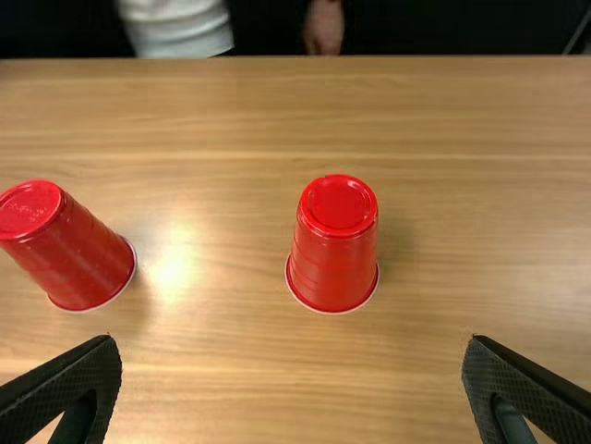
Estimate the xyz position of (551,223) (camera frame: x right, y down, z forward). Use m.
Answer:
(0.292, 0.000, 0.395)

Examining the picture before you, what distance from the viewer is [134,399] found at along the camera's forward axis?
31.2 cm

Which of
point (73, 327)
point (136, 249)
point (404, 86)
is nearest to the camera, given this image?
point (73, 327)

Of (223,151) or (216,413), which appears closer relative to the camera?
(216,413)

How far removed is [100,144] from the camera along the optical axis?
503mm

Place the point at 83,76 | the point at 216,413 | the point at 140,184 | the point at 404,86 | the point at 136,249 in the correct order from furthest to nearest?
the point at 83,76 → the point at 404,86 → the point at 140,184 → the point at 136,249 → the point at 216,413

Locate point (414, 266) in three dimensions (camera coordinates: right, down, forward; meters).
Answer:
(0.130, 0.045, 0.373)

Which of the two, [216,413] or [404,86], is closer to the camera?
[216,413]

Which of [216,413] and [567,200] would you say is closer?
[216,413]

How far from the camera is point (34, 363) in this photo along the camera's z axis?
33.4cm

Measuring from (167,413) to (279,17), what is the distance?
614 mm

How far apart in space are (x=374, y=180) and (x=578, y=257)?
0.747 ft

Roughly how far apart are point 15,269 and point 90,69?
0.386 m

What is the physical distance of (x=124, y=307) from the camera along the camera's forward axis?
362 millimetres

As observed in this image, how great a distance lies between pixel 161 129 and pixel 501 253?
1.523ft

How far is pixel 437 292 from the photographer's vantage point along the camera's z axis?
35.6cm

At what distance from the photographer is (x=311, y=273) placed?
0.310m

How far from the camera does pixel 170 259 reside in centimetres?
39.2

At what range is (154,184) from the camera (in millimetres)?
455

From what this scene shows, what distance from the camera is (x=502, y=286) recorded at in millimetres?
356

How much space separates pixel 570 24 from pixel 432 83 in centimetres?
53.0

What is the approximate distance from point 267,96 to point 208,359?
38.7 cm

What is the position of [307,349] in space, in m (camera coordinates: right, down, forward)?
(0.017, 0.116, 0.330)
